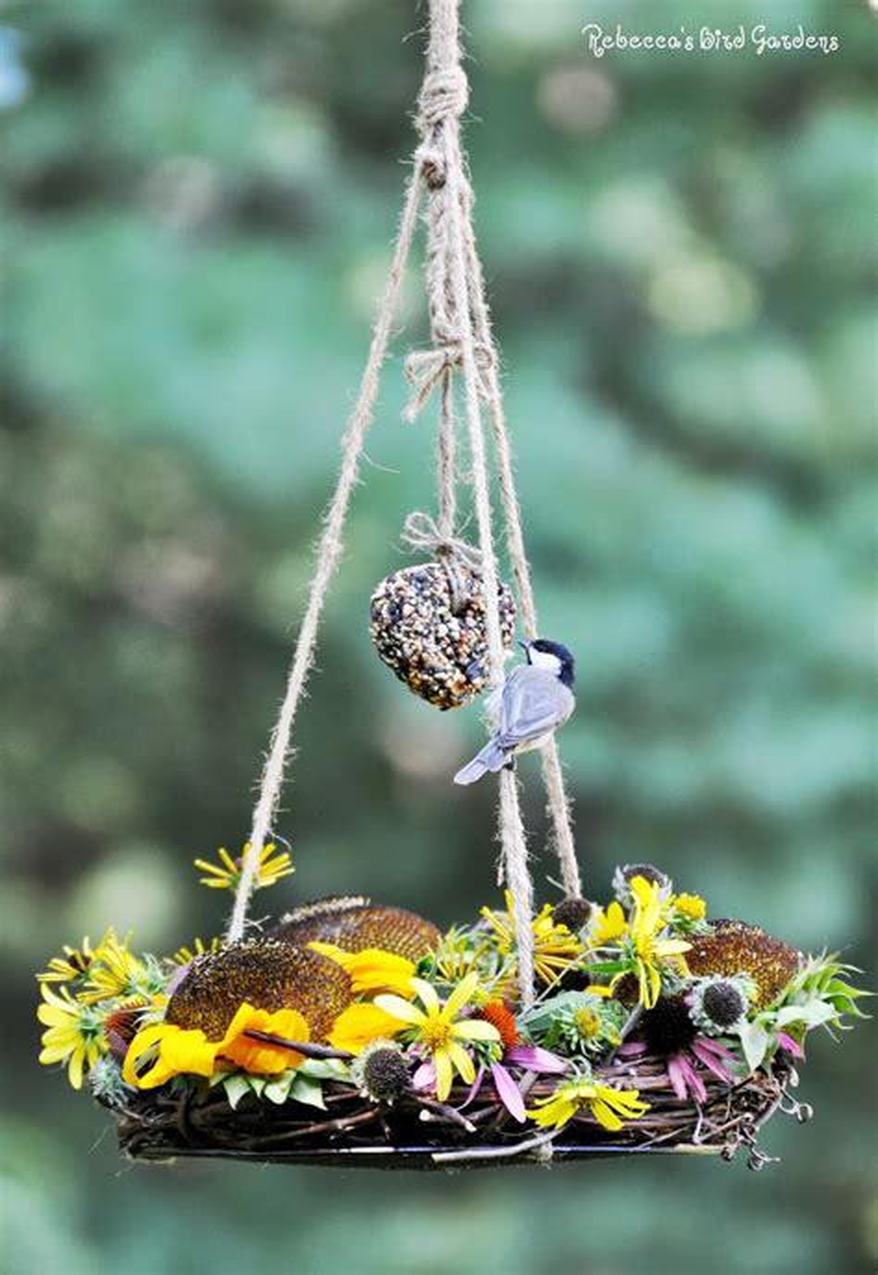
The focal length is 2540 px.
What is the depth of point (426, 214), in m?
1.872
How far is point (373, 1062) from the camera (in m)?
1.559
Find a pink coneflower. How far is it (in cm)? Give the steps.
Location: (501, 1075)
Opposite edges: (413, 1086), (565, 1068)
Span in pixels = √((565 - 413)² + (1086 - 1068)²) = 153 px
True span ≈ 9.5 cm
Depth = focal length × true span / span in pixels = 2540 × 9.5 / 153 = 157.7 cm
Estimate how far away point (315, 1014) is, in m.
1.615
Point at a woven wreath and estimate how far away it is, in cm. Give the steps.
Location: (445, 1031)
Opposite edges: (45, 1042), (856, 1014)
Span in pixels = √((856 - 45)² + (1042 - 1014)²) = 811 px
True span ≈ 51.9 cm
Depth = focal length × true span / span in pixels = 2540 × 51.9 / 811 = 162.5 cm
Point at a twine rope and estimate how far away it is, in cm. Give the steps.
Location: (321, 569)
Opposite edges: (232, 942), (415, 169)
Span in pixels = √((415 - 232)² + (942 - 169)²) = 794 px
True span ≈ 57.2 cm
Depth = focal length × true span / span in pixels = 2540 × 57.2 / 794 = 183.0 cm
